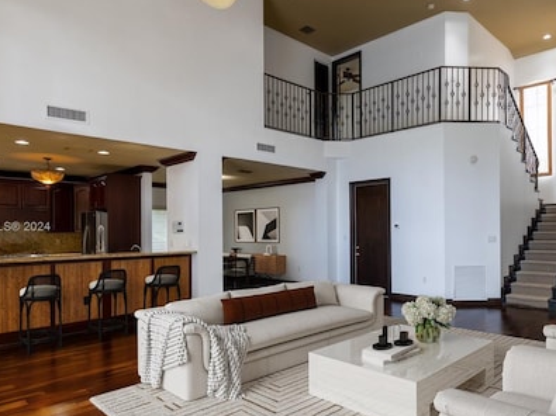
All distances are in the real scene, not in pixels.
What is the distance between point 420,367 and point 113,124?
4.79m

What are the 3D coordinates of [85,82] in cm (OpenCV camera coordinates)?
(-235, -154, 558)

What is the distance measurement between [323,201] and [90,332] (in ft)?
16.3

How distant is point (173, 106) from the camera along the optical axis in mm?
6348

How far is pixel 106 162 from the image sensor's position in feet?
24.9

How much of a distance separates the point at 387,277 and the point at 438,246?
1.25m

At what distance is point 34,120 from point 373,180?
5664 millimetres

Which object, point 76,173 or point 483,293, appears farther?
point 76,173

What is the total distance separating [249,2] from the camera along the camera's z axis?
7.39 m

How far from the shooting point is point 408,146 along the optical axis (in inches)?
308

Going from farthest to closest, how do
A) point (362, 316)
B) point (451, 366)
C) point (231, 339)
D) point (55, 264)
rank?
point (55, 264) → point (362, 316) → point (231, 339) → point (451, 366)

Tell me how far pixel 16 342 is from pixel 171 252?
2.16 meters

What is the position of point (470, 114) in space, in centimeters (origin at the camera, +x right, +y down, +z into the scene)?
(383, -185, 809)

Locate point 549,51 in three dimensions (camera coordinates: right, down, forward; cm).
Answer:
(657, -378, 974)

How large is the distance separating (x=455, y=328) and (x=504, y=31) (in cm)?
698

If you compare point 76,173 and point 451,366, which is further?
point 76,173

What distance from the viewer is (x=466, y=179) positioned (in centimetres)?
723

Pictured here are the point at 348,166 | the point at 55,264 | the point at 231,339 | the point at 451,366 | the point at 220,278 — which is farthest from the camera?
the point at 348,166

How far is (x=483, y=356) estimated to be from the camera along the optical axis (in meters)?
3.39

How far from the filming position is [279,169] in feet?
27.8

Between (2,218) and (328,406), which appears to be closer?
(328,406)

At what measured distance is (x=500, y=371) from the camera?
3769 millimetres

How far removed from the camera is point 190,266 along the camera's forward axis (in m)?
6.65
